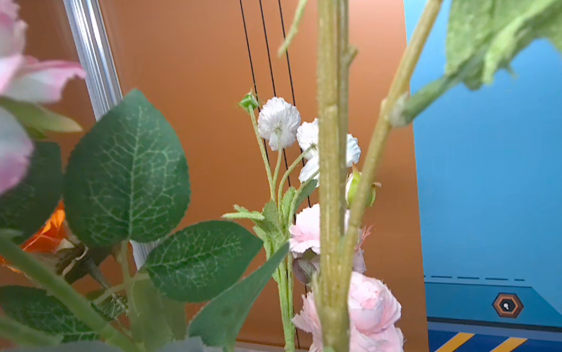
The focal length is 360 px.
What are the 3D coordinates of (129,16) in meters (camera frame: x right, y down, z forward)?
(-0.284, -0.288, 0.776)

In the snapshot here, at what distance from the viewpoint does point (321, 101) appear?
0.080 meters

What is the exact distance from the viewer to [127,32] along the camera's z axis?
78.7 cm

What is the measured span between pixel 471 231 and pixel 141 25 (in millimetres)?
711

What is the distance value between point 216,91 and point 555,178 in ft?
1.954

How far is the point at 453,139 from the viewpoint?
1.757 ft

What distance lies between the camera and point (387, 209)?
611mm

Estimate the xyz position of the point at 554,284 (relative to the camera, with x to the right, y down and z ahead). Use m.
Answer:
(0.434, 0.161, 0.506)

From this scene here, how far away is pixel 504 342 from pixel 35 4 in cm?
100.3

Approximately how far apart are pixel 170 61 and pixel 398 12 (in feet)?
1.457

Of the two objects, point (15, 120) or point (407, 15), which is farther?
point (407, 15)

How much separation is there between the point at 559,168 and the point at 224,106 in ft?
1.889

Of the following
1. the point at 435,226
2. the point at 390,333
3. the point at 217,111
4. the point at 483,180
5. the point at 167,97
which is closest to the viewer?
the point at 390,333

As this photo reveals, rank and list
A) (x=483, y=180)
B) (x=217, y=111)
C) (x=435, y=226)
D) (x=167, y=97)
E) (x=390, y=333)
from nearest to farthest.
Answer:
(x=390, y=333) → (x=483, y=180) → (x=435, y=226) → (x=217, y=111) → (x=167, y=97)

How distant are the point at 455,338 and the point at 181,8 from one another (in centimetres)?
75.4

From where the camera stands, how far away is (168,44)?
74.7cm

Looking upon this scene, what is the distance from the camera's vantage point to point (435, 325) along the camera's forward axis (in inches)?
24.16

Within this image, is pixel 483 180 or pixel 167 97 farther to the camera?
pixel 167 97

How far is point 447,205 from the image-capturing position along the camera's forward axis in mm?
561

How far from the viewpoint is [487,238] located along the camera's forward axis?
1.775 ft

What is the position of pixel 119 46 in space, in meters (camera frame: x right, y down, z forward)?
(-0.318, -0.242, 0.807)

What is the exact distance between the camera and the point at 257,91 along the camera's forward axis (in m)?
0.682
